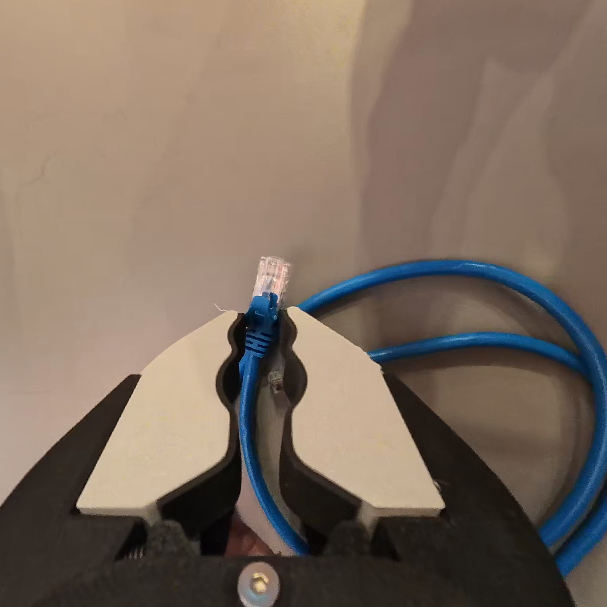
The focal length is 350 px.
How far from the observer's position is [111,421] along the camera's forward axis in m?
0.07

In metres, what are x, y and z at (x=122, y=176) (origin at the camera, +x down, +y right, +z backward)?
(-0.057, -0.083, -0.158)

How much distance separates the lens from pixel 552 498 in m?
0.15

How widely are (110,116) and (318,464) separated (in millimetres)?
173

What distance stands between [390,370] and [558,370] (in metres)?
0.06

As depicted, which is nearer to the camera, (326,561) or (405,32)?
(326,561)

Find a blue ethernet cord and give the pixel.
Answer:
[605,395]

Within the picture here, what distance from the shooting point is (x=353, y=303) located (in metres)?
0.15

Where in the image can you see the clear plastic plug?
(272,276)

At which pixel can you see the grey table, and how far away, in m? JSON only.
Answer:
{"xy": [25, 241], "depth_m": 0.160}

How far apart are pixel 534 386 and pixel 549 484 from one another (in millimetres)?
41

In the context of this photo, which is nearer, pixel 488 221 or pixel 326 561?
pixel 326 561

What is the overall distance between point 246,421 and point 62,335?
101 millimetres

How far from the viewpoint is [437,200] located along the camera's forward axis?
0.497ft

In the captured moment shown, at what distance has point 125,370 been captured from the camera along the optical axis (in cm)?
15.6

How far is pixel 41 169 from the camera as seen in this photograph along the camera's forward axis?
16.0 cm

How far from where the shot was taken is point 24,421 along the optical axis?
15.8 centimetres

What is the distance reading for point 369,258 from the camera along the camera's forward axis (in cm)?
15.2

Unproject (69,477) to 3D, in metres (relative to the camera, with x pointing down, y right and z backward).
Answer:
(0.034, -0.045, -0.059)
